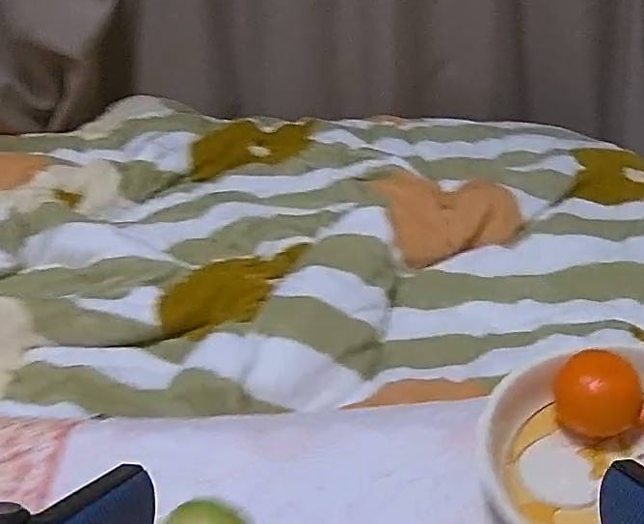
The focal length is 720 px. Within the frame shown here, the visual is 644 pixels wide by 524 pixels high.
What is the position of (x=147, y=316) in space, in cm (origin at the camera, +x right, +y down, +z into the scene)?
(-20.7, 6.2, 84.1)

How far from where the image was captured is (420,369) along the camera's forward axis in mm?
767

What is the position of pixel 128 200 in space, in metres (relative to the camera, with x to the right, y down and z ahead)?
(-0.309, -0.100, 1.125)

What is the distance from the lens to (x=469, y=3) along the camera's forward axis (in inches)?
54.99

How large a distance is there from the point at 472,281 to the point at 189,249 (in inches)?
15.12

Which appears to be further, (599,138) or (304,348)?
(599,138)

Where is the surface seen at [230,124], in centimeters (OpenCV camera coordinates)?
(-17.2, -25.7, 133.3)

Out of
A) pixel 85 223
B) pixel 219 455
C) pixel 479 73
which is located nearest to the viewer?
pixel 219 455

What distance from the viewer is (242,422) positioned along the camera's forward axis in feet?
1.500

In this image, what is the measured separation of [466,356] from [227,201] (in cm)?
48.1

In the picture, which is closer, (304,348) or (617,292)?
(304,348)

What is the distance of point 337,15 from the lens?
1.424m

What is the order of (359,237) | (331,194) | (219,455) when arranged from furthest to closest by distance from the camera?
1. (331,194)
2. (359,237)
3. (219,455)

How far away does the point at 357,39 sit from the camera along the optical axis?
1.444 m

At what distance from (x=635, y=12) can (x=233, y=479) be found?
4.231 feet

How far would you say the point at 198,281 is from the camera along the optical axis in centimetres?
88.1

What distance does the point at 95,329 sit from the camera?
32.41 inches

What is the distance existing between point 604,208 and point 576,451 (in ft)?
2.369

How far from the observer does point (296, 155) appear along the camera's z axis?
1.233m

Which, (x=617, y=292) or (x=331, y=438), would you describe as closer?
(x=331, y=438)

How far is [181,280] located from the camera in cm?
90.1

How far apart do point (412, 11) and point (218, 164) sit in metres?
0.533

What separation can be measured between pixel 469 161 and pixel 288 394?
2.100ft
